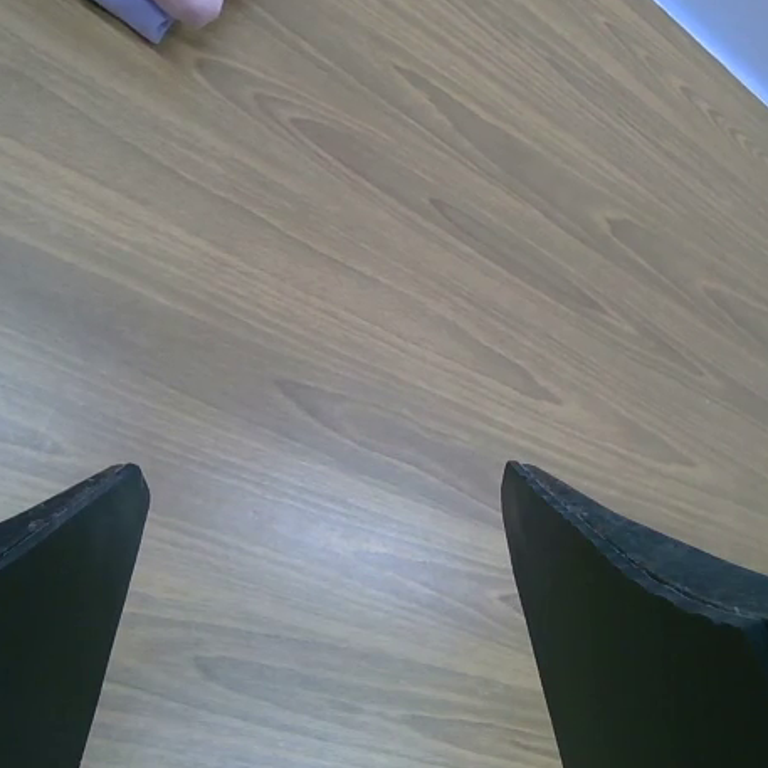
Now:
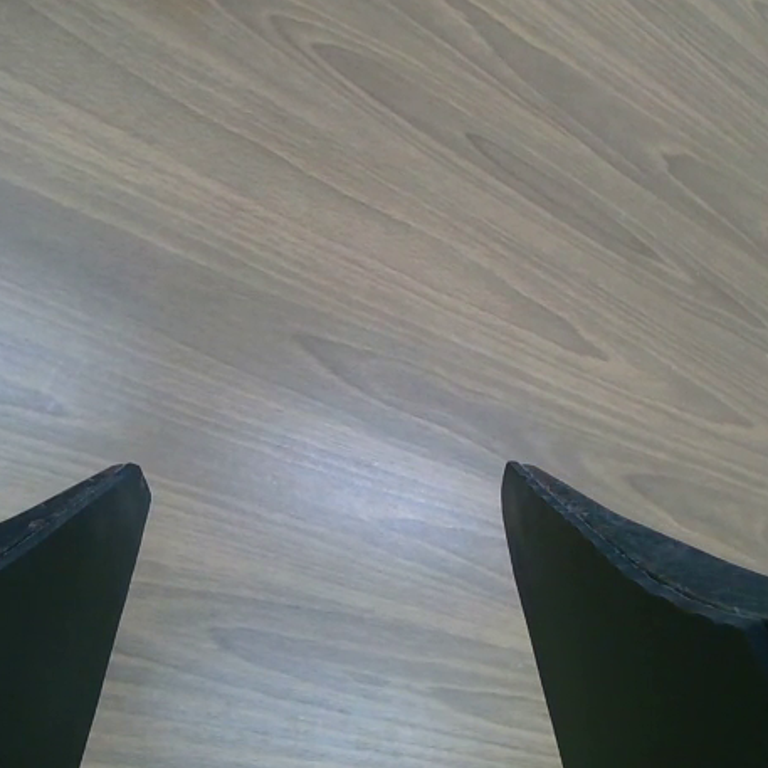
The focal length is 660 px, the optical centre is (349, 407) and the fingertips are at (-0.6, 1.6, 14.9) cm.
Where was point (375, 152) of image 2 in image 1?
[348, 214]
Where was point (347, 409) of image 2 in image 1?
[322, 449]
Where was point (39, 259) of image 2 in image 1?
[40, 309]
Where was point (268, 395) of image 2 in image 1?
[249, 436]
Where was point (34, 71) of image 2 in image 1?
[40, 139]
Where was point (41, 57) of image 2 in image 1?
[46, 128]
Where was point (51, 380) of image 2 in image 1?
[48, 420]
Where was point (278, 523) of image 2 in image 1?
[258, 556]
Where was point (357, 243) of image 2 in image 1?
[332, 296]
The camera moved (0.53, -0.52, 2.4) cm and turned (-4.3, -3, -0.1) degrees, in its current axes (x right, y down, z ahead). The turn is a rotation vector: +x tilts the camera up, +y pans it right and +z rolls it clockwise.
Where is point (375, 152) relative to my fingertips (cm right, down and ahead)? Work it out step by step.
Match in image 1: (348, 214)
Lens distortion: small
Corrected for the turn = (348, 214) rotated by (4.3, 3, 0.1) degrees = (383, 159)
Disparity in x = 383 - 375 = 8 px, too small to triangulate
Depth ≈ 33.4 cm
Right of the camera = (x - centre x) × depth / focal length = (375 - 349) × 33.4 / 660 = 1.3 cm
Down from the camera = (y - centre y) × depth / focal length = (152 - 407) × 33.4 / 660 = -12.9 cm
From the fingertips = (right, down, depth) - fingertips = (1.3, -12.9, 33.4) - (-0.6, 1.6, 14.9) = (1.9, -14.5, 18.5) cm
Is that point where the fingertips would close? no
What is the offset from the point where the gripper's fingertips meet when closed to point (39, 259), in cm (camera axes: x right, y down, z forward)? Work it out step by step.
Match in image 1: (40, 309)
Lens distortion: small
Corrected for the turn = (40, 309) rotated by (4.3, 3, 0.1) degrees = (77, 260)
Disparity in x = 77 - 39 = 38 px
Pixels from centre = 77 - 349 = -272 px
Depth = (focal length × move right - pixels from centre × move ahead) / disparity = (660 × 0.53 - (-272) × 2.4) / 38 = (349.8 - (-652.8)) / 38 = 1002.6 / 38 = 26.4 cm
Right of the camera ≈ -12.5 cm
Down from the camera ≈ -6.0 cm
From the fingertips = (right, down, depth) - fingertips = (-12.5, -6.0, 26.4) - (-0.6, 1.6, 14.9) = (-11.9, -7.6, 11.5) cm
Is that point where the fingertips would close? no
